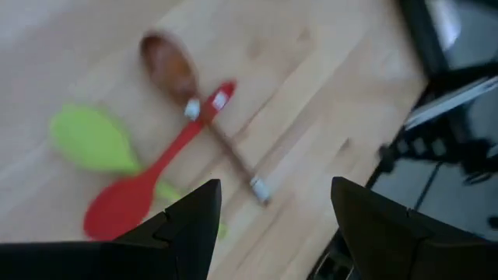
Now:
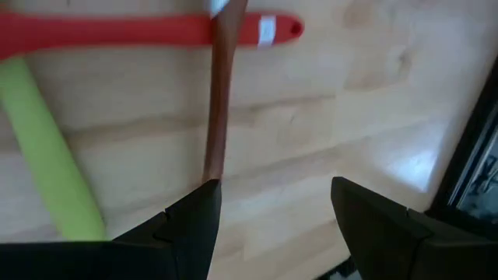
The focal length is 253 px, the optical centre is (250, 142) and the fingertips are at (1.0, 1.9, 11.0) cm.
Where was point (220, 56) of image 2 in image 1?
[211, 124]
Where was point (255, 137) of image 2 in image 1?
[254, 139]
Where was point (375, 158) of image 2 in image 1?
[348, 88]
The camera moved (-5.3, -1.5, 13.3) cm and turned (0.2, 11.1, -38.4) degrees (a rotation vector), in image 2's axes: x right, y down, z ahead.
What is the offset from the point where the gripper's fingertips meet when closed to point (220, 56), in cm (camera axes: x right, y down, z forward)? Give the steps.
In image 1: (211, 124)
Lens distortion: small
Corrected for the turn = (211, 124) rotated by (-0.2, -11.1, 38.4) degrees = (183, 87)
Parallax in x = 183 − 220 = -37 px
Pixels from centre = 183 − 250 = -67 px
Depth = (focal length × move right − pixels from centre × move ahead) / parallax = (253 × (-5.3) − (-67) × 13.3) / (-37) = (-1340.9 − (-891.1)) / (-37) = -449.8 / (-37) = 12.2 cm
Right of the camera = (x − centre x) × depth / focal length = (220 − 250) × 12.2 / 253 = -1.4 cm
Down from the camera = (y − centre y) × depth / focal length = (56 − 142) × 12.2 / 253 = -4.1 cm
From the fingertips = (right, down, depth) − fingertips = (-1.4, -4.1, 12.2) − (1.0, 1.9, 11.0) = (-2.4, -6.0, 1.2) cm
Between the fingers? no
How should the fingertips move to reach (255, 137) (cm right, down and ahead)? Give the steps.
In image 1: (254, 139)
Lens distortion: small
Corrected for the turn = (254, 139) rotated by (-0.2, -11.1, 38.4) degrees = (209, 127)
Parallax in x = 209 − 255 = -46 px
Pixels from centre = 209 − 250 = -41 px
Depth = (focal length × move right − pixels from centre × move ahead) / parallax = (253 × (-5.3) − (-41) × 13.3) / (-46) = (-1340.9 − (-545.3)) / (-46) = -795.6 / (-46) = 17.3 cm
Right of the camera = (x − centre x) × depth / focal length = (255 − 250) × 17.3 / 253 = 0.3 cm
Down from the camera = (y − centre y) × depth / focal length = (137 − 142) × 17.3 / 253 = -0.3 cm
From the fingertips = (right, down, depth) − fingertips = (0.3, -0.3, 17.3) − (1.0, 1.9, 11.0) = (-0.7, -2.2, 6.3) cm
Between the fingers? no
